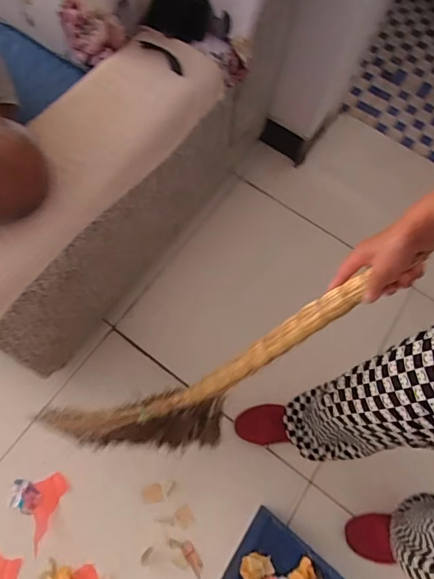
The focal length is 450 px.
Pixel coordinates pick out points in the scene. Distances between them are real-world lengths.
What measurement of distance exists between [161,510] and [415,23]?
6.949 feet

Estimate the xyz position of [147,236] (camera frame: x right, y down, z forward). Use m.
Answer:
(-0.179, -0.145, 1.140)

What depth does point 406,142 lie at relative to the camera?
1619 millimetres

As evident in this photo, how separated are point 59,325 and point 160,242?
39.7 centimetres

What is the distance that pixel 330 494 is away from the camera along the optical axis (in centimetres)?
115.3

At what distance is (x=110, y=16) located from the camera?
0.859m

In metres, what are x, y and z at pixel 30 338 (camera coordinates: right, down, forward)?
(-0.366, 0.087, 0.899)

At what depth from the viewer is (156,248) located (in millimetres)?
1270

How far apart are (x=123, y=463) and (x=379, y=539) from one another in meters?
0.596

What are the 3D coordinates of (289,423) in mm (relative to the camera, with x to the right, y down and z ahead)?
(162, 290, 1086)

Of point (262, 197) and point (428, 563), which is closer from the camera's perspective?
point (428, 563)

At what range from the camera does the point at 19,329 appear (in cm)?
82.7

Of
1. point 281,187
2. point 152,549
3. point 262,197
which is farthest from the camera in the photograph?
point 281,187

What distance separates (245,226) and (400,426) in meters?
1.016

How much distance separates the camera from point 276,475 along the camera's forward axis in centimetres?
116.5

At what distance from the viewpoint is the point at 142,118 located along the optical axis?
2.827 feet

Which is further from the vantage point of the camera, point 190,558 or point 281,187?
point 281,187

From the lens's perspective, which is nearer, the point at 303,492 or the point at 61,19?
the point at 61,19

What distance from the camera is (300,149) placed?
4.796ft

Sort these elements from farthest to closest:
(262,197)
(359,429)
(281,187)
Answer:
(281,187)
(262,197)
(359,429)

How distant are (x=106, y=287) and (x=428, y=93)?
151.5 centimetres

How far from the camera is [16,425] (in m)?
1.141

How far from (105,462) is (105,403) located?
0.144 metres
